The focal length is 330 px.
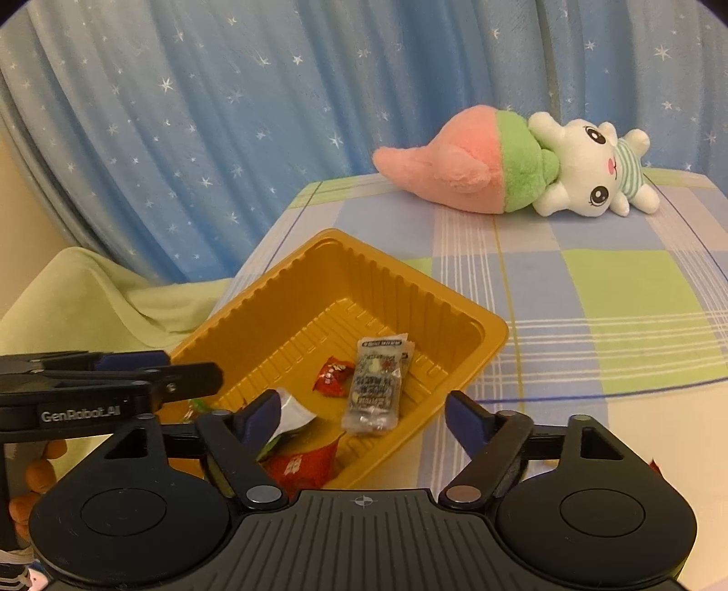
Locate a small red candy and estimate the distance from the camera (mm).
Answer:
[332,375], 276 mm

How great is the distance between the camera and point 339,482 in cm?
17.0

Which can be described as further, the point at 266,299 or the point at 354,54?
the point at 354,54

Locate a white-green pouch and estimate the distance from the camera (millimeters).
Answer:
(291, 416), 262 millimeters

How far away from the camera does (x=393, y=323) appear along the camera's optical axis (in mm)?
301

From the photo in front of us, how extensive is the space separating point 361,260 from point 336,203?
271 millimetres

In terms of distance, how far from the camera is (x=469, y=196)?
357 mm

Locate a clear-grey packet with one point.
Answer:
[378, 387]

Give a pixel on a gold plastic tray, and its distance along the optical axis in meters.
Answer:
[291,273], 0.321 meters

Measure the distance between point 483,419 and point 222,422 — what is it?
0.079 meters

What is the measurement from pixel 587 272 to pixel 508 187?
0.404 feet

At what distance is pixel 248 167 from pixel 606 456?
30.79 inches

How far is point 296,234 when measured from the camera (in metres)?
0.491

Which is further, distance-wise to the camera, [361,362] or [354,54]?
[354,54]

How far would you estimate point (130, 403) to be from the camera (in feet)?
0.374

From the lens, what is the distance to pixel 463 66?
0.488 metres

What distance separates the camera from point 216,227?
79.8 cm

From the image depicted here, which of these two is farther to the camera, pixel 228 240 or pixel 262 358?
pixel 228 240

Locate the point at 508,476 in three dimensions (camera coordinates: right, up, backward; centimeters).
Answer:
(3.3, -3.7, -6.6)

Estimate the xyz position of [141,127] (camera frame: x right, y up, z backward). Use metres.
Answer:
(-0.578, 0.490, -0.649)

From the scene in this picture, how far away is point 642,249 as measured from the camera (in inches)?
11.17
